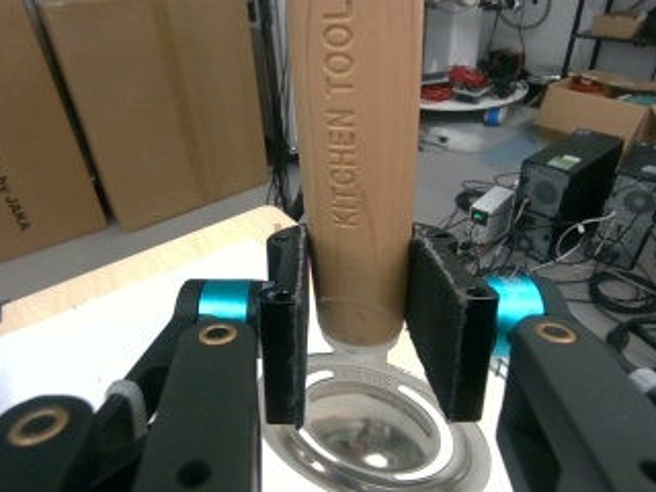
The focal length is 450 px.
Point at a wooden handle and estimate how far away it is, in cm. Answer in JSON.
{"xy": [355, 35], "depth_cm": 7.9}
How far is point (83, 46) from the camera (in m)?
1.56
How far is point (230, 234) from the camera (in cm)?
71.5
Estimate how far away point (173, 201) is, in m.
2.02
